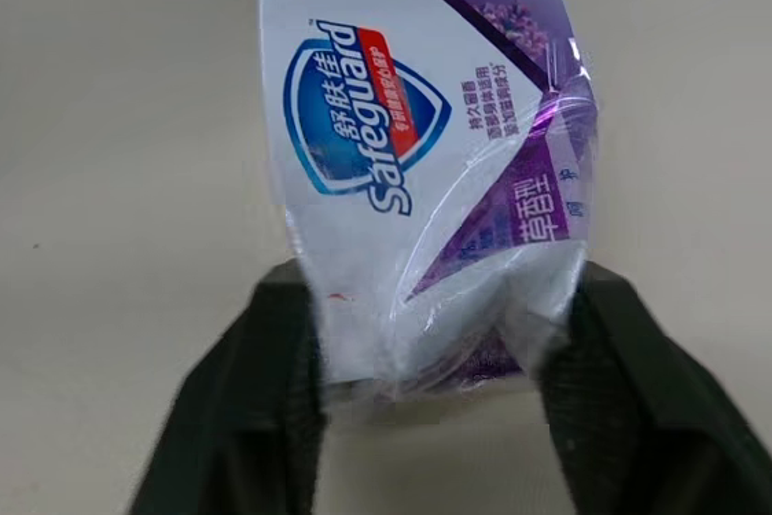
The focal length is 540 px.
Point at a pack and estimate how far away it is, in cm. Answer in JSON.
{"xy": [430, 106], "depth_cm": 9.4}
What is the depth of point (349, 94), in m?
0.094
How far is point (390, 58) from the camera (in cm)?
9.9
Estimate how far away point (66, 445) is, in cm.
9.9
